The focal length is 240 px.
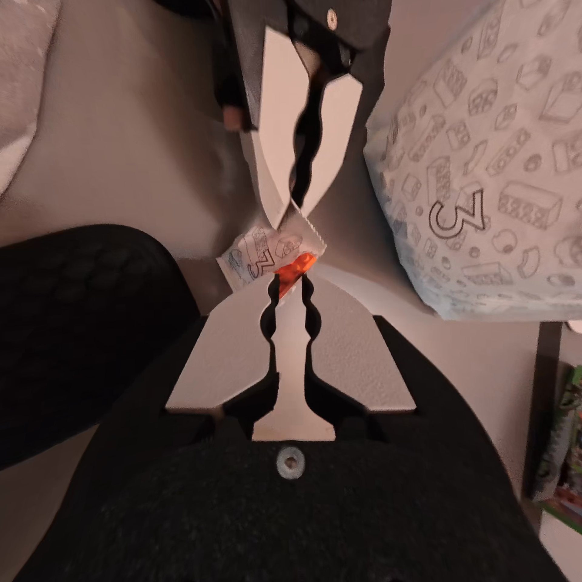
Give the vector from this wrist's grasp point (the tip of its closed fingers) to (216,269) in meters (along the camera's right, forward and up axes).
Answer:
(-0.062, 0.059, 0.009)

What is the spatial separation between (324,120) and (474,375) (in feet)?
1.043

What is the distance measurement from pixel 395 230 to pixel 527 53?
4.86 inches

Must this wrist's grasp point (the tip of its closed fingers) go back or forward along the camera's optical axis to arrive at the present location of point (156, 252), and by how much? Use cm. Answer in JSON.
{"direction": "forward", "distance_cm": 3.3}

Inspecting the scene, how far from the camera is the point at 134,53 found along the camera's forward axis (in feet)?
0.605

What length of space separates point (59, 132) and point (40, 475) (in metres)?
0.239

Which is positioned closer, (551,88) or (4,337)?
(551,88)

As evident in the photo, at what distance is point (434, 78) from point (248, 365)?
22.5 cm

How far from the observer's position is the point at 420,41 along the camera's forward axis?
26.3 centimetres

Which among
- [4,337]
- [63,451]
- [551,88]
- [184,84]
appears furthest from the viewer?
[184,84]

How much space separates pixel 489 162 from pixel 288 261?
0.130m

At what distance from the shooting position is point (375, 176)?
0.750 feet

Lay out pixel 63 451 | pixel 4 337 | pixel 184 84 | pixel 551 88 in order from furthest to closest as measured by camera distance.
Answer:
pixel 184 84 > pixel 63 451 > pixel 4 337 > pixel 551 88

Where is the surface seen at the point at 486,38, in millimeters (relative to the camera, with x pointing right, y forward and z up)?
(110, 138, 142)

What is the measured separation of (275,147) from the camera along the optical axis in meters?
0.133

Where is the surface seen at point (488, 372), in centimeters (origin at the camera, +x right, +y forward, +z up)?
(24.0, 29.7, -9.9)

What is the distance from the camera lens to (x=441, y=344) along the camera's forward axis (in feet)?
0.901

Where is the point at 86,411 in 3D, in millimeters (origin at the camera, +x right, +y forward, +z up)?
(-134, 160, -79)

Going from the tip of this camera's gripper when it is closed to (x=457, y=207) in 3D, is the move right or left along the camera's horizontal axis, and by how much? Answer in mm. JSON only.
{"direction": "right", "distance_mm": 113}

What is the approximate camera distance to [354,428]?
58 millimetres

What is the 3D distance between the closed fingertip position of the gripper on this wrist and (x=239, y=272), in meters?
0.054

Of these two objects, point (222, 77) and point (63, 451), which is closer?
point (222, 77)

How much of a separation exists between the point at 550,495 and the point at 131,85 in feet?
1.994

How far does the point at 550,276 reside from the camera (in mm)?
125

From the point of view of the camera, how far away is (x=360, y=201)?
24.3 centimetres

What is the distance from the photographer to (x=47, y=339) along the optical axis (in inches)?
6.05

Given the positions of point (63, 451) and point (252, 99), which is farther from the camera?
point (63, 451)
